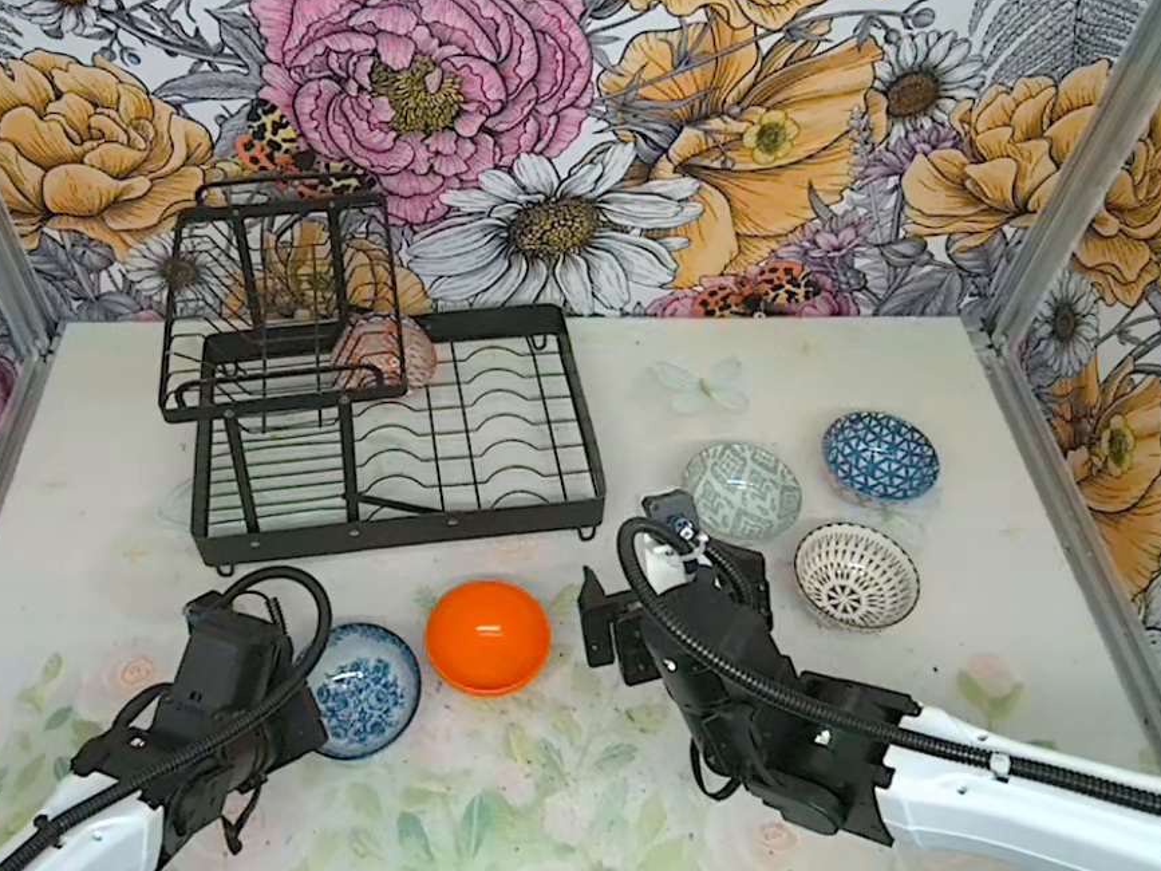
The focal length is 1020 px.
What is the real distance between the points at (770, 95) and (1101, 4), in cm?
31.0
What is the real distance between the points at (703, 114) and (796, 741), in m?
0.695
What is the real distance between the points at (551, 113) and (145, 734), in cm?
72.2
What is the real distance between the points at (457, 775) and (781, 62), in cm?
75.0
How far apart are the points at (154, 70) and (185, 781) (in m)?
0.708
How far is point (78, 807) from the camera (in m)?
0.556
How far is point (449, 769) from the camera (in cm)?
88.9
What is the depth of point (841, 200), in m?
1.143
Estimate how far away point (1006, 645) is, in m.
0.967
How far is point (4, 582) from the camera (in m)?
1.016
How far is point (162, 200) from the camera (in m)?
1.143
